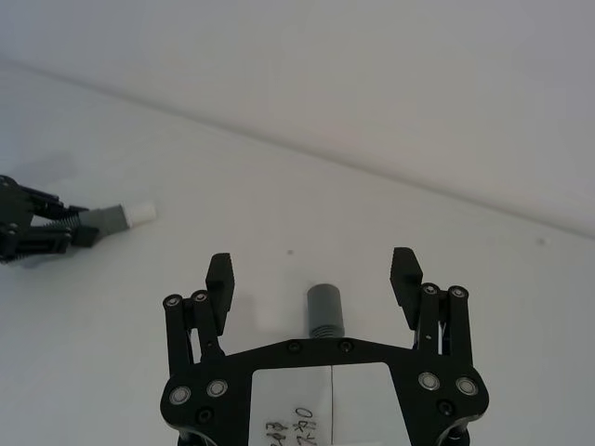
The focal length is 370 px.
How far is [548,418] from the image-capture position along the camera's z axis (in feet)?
0.88

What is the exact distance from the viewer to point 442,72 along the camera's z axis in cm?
36.6

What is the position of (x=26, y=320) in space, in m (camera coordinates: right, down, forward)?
(-0.212, 0.076, 0.281)

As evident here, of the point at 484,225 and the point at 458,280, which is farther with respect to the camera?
the point at 484,225

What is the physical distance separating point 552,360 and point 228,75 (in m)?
0.45

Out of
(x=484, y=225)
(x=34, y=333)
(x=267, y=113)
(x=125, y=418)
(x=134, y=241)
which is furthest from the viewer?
(x=267, y=113)

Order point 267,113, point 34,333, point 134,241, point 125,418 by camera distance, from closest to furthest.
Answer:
point 125,418 < point 34,333 < point 134,241 < point 267,113

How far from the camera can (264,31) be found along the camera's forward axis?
1.301 ft

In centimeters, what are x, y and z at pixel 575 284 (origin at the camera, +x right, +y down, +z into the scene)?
(27.7, 6.2, 36.3)

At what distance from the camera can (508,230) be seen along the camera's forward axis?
408 mm

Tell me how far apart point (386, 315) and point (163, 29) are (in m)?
0.41

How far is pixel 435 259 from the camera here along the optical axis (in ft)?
1.21

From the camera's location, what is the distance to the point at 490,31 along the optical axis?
0.33m

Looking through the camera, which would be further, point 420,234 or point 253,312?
point 420,234

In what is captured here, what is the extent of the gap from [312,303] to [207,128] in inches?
12.20

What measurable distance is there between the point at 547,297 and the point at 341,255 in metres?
0.20

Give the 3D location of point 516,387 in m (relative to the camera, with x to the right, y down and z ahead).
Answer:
(0.169, 0.129, 0.282)

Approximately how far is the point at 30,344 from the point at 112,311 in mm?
58

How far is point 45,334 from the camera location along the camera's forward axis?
0.28m

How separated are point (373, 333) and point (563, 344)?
16.8 cm

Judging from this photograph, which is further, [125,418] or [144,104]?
[144,104]

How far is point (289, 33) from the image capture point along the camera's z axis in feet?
1.28

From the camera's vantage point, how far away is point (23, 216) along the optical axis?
0.29m
